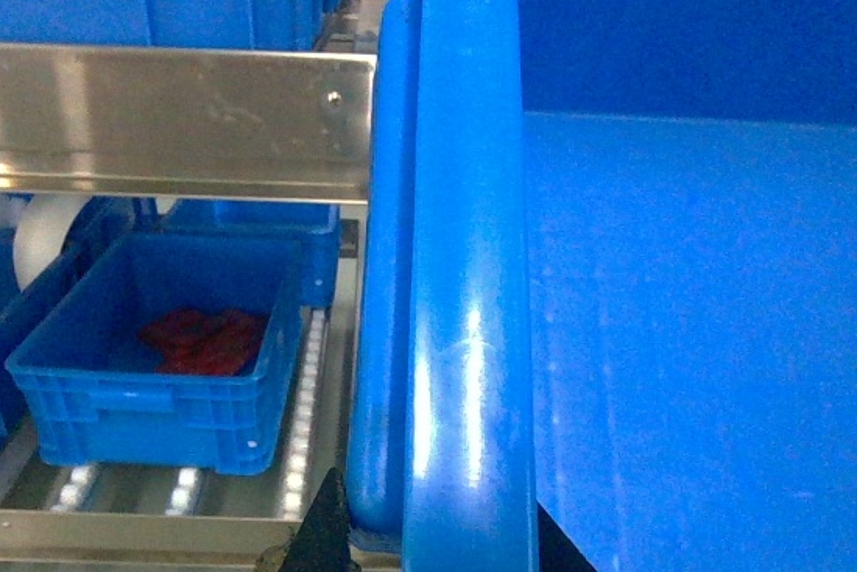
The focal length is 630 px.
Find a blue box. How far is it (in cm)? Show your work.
Pixel: (100, 404)
Edge pixels: (23, 342), (295, 359)
Apparent size = √((295 − 23)² + (359 − 342)²) = 273 px
Physical size ≈ 36.5 cm
Depth = focal length × physical size / apparent size = 630 × 36.5 / 273 = 84.2 cm
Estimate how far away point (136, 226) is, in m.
1.101
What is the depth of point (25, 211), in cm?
100.4
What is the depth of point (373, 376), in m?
0.089
